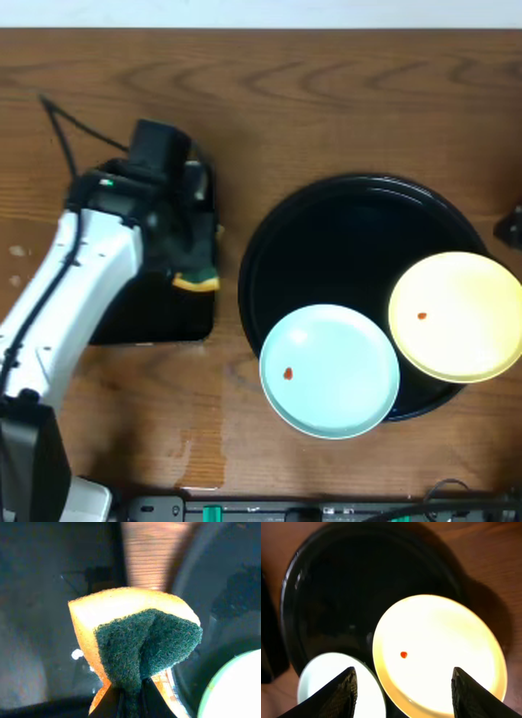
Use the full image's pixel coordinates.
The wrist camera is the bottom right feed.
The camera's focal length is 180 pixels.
**Question:** Which way is the mint plate near (325, 674) from the fingertips, left or right, and how far? (in cm)
**Answer:** 14.9 centimetres left

**Question:** Are my finger tips less than 30 centimetres off from the yellow plate near (440, 652)?
**Answer:** Yes

**Question:** Along the gripper's forward direction, how far do the fingertips have left to the mint plate near (325, 674)? (in cm)
**Answer:** 19.9 centimetres

